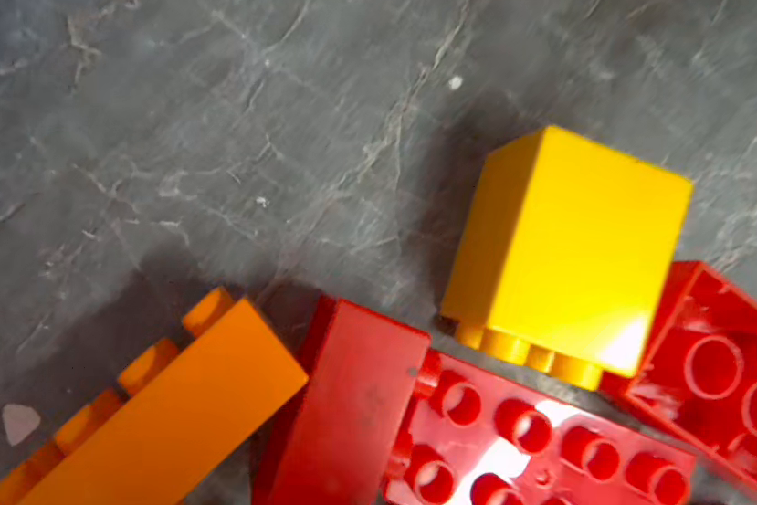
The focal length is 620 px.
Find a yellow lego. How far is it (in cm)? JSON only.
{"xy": [576, 213], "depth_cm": 11.9}
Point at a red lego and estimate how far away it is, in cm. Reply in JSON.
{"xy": [734, 384], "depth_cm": 13.4}
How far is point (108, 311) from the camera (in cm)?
14.3
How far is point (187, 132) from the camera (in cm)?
14.3
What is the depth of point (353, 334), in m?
0.116
